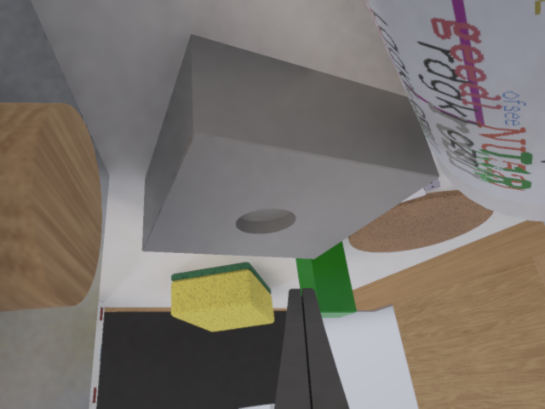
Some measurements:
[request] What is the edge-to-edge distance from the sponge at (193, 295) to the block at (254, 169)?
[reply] about 113 millimetres
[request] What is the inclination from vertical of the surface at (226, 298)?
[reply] about 0 degrees
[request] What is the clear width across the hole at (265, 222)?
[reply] about 25 millimetres
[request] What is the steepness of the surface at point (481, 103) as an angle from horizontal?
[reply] about 43 degrees
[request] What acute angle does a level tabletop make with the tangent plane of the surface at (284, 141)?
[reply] about 90 degrees
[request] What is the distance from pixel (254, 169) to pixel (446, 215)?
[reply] about 194 millimetres
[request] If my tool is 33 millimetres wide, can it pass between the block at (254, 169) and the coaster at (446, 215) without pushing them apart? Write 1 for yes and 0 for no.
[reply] 1
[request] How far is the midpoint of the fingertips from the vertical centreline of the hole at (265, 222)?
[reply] about 13 millimetres
